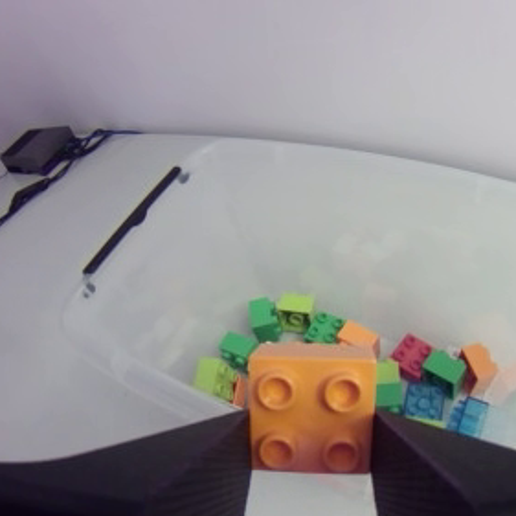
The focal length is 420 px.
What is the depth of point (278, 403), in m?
0.095
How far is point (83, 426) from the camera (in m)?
0.382
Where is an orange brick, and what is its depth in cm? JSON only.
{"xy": [316, 414], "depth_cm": 9.6}
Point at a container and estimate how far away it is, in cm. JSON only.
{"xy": [351, 175], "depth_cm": 26.7}
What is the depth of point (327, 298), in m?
0.374
